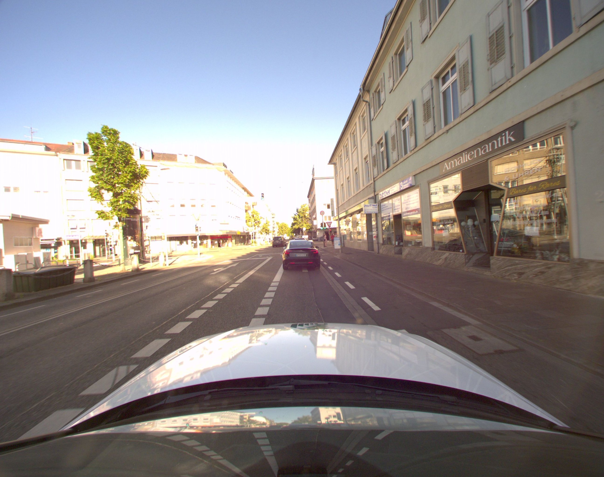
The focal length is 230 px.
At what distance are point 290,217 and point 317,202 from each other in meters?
8.52

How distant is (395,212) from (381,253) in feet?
10.7

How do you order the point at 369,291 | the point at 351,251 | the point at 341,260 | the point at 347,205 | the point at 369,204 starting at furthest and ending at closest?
1. the point at 347,205
2. the point at 351,251
3. the point at 369,204
4. the point at 341,260
5. the point at 369,291

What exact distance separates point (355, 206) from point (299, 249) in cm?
1148

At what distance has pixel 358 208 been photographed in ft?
58.3

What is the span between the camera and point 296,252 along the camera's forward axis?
10.2 metres

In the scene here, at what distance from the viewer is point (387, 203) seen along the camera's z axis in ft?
44.0

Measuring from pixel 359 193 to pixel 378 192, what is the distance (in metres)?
4.45

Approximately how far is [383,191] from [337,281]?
7.70m

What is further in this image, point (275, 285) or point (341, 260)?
point (341, 260)

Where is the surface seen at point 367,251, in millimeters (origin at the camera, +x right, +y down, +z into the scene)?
(4761, 1090, 17699)

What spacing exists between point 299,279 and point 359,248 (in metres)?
12.6

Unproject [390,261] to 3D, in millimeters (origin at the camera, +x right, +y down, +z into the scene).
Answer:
(4065, 1182, 10934)

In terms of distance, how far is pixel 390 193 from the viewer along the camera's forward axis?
40.7ft

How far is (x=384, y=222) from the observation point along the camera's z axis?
1459cm

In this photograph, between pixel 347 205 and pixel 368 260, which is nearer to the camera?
pixel 368 260

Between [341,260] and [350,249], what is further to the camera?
[350,249]

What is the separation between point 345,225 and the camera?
28.7m

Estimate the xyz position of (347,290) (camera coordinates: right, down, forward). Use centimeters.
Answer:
(118, 151, 652)

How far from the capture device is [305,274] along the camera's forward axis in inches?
381

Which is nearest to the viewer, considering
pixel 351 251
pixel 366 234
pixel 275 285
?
pixel 275 285

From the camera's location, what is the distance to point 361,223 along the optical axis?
1868cm

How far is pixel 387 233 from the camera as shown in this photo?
47.8 ft
